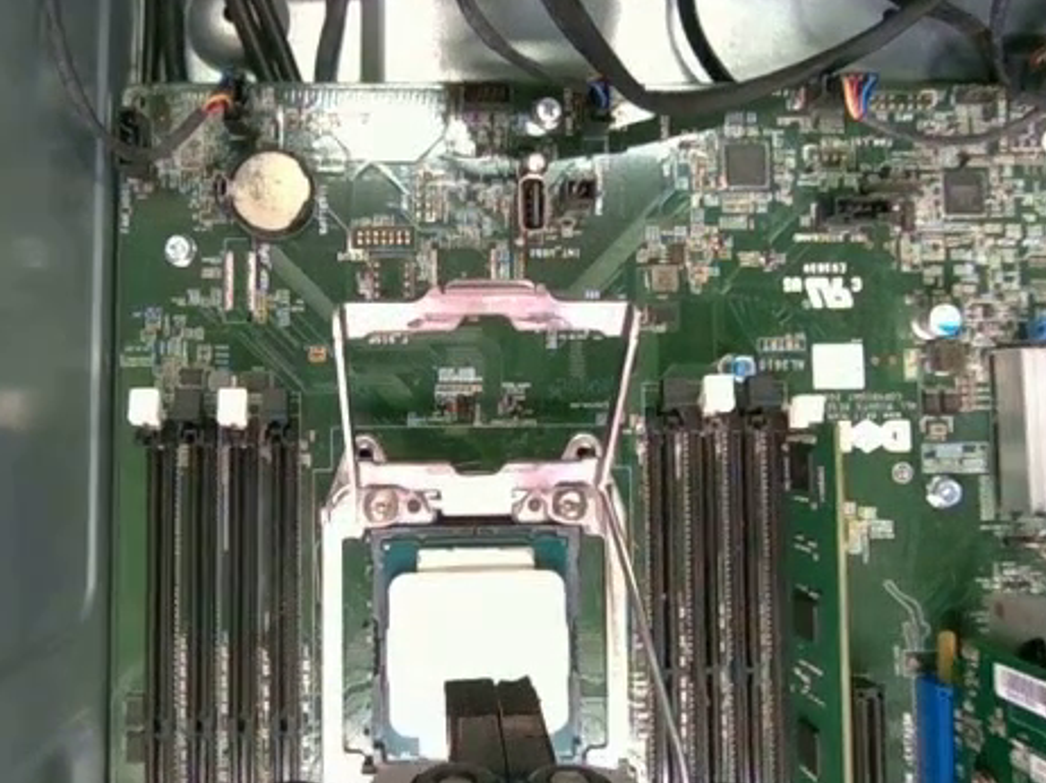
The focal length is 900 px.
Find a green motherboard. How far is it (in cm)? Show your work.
Pixel: (759, 306)
Edges: (117, 461), (999, 488)
Apparent size = sqrt((999 - 117)**2 + (488 - 461)**2) = 882 px
Physical size ~ 22.5 cm
Distance = focal length * physical size / apparent size = 900 * 22.5 / 882 = 23.0 cm
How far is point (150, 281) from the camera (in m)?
0.228
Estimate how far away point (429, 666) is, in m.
0.213
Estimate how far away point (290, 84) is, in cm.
23.3
